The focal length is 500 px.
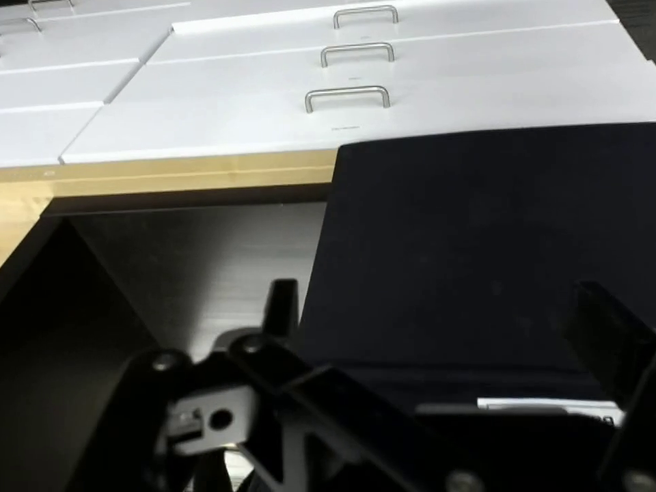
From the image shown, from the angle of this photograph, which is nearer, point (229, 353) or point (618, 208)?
point (229, 353)

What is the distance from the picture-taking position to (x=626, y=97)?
0.591 metres

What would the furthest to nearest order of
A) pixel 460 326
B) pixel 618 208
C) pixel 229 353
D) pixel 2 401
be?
pixel 2 401 > pixel 618 208 > pixel 460 326 > pixel 229 353

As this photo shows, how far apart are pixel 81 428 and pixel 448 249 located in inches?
21.88

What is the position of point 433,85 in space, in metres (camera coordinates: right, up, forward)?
(0.146, 0.221, 0.690)

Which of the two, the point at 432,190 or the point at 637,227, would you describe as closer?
the point at 637,227

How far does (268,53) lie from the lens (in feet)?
2.844

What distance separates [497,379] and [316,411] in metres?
0.234

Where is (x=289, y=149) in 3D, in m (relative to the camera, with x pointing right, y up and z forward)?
(-0.048, 0.120, 0.626)

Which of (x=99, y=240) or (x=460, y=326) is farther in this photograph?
(x=99, y=240)

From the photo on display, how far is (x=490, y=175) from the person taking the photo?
0.434 metres

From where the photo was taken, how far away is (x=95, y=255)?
699mm

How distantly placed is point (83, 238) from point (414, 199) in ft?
1.554

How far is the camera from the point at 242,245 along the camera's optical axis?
0.648m

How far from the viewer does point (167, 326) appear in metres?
0.811

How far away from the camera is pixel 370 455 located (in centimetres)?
7.7

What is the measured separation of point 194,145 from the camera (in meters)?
0.668

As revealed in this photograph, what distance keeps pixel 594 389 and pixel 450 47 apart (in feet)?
2.070

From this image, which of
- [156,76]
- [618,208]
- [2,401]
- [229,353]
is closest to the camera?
[229,353]

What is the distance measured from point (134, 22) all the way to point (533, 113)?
0.907 meters

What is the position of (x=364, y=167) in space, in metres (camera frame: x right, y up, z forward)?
(0.034, 0.073, 0.469)

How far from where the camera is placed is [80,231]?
0.668 m

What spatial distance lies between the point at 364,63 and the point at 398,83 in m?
0.097
